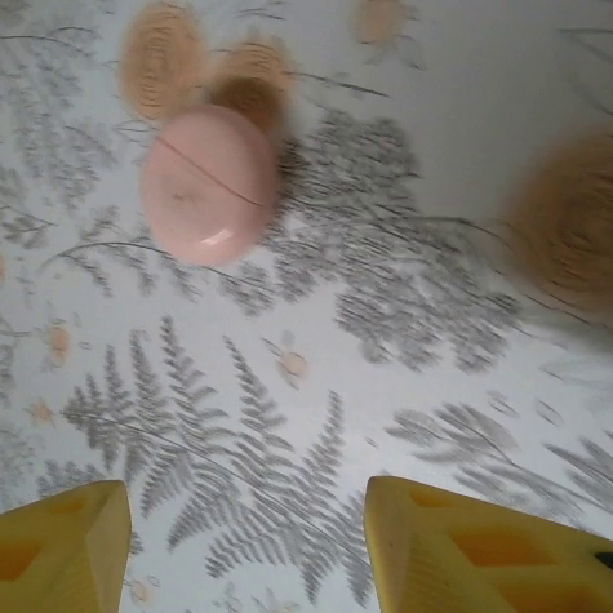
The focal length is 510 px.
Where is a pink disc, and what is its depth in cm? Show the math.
Position in the image: (209, 173)
Endpoints: (193, 262), (224, 108)
Apparent size = √((224 − 193)² + (262 − 108)²) = 157 px
True size ≈ 4.7 cm
Distance from the camera = focal length × true size / apparent size = 510 × 4.7 / 157 = 15.3 cm
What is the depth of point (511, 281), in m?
0.126
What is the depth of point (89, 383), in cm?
22.8
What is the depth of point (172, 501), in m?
0.208
